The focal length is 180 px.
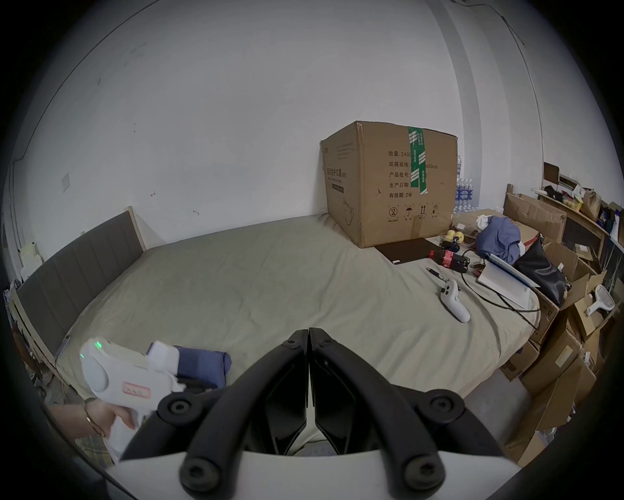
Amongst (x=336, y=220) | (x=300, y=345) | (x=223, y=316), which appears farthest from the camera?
(x=336, y=220)

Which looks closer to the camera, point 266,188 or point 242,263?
point 242,263

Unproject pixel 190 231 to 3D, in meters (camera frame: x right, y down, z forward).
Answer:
(-0.875, -0.139, 1.151)

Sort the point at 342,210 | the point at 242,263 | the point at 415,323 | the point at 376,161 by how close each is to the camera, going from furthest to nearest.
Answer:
1. the point at 342,210
2. the point at 242,263
3. the point at 376,161
4. the point at 415,323

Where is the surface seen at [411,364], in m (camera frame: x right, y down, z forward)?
(0.196, 0.222, 0.284)

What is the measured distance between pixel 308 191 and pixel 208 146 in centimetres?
73.7

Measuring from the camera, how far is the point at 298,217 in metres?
1.206

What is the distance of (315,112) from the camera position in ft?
3.182

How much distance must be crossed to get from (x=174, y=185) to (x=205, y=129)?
43.4 centimetres

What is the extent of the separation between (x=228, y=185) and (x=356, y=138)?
87.4 cm

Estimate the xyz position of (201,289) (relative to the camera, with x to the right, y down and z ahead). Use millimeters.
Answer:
(-394, 138, 573)

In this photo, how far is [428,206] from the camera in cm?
70.1

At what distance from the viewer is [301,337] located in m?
0.094

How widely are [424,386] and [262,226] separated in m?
1.104

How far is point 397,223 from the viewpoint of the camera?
0.716m

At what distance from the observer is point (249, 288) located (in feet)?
1.848

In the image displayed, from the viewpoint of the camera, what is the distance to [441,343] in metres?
0.306

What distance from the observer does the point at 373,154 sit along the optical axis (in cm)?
58.5

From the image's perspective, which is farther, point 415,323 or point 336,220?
point 336,220

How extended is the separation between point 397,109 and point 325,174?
78.0 centimetres

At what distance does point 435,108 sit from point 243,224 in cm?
181.1

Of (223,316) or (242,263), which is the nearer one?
(223,316)

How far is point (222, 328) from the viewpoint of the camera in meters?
0.414
